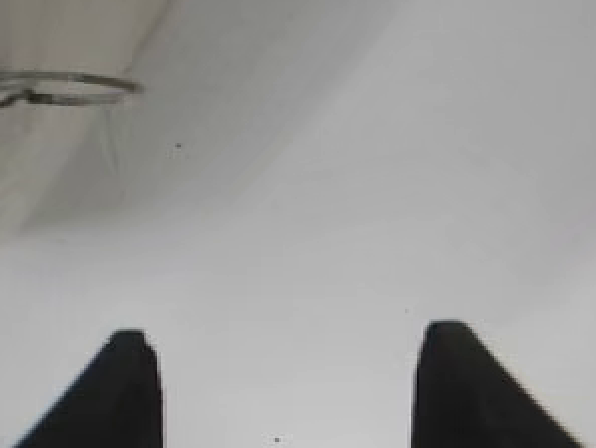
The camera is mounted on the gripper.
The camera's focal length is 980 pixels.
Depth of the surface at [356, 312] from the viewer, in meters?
Estimated at 0.293 meters.
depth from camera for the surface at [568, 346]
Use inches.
The depth is 11.1 inches.
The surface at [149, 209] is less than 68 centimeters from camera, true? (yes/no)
yes
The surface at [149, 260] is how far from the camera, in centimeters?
Roughly 30.3 centimeters from the viewpoint.
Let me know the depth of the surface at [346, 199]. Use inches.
Its depth is about 11.2 inches.
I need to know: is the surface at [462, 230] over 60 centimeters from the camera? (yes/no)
no
